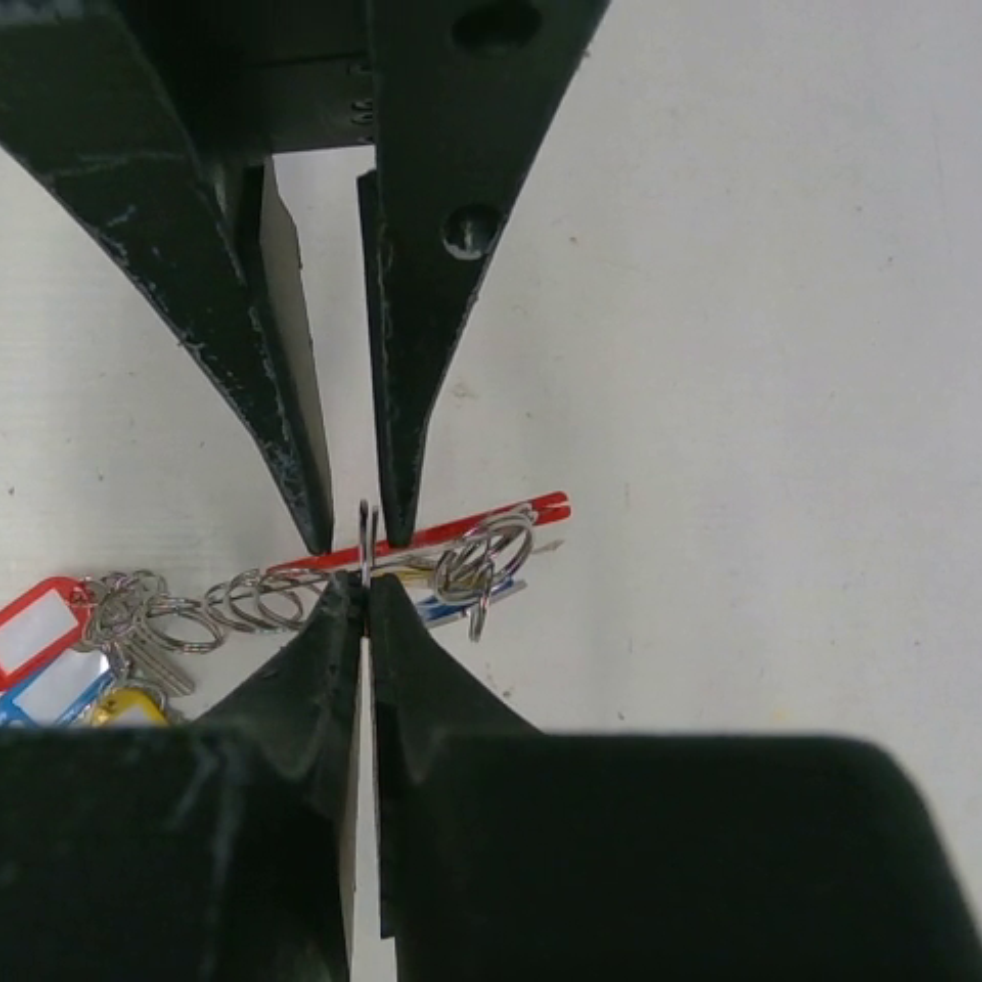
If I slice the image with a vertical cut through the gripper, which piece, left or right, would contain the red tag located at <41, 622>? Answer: Left.
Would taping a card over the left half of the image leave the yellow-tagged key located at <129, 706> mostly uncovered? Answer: No.
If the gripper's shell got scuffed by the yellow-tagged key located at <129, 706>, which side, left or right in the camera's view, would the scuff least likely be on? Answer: Right.
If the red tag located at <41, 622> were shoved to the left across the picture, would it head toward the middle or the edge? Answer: The edge.
